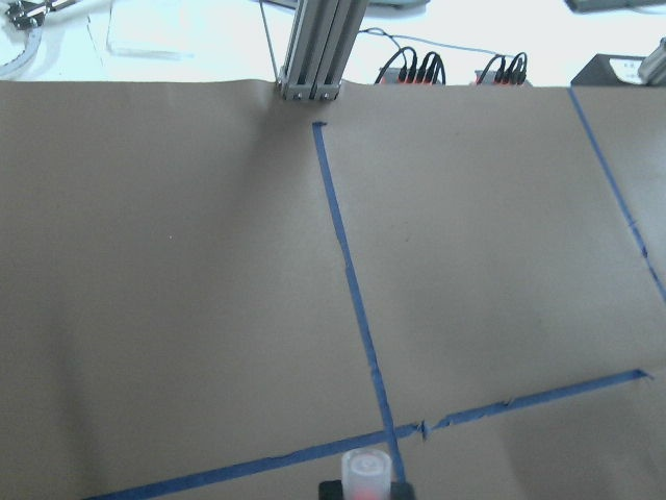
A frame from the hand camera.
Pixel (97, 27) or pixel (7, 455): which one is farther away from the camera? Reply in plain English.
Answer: I think pixel (97, 27).
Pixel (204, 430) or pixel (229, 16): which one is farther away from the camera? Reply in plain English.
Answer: I think pixel (229, 16).
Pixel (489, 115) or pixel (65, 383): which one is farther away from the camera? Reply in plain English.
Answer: I think pixel (489, 115).
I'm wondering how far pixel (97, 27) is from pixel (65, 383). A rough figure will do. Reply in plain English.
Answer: Approximately 508 mm.
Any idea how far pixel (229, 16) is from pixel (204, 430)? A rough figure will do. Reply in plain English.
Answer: approx 606 mm
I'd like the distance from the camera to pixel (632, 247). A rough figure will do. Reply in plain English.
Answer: Maybe 610 mm.
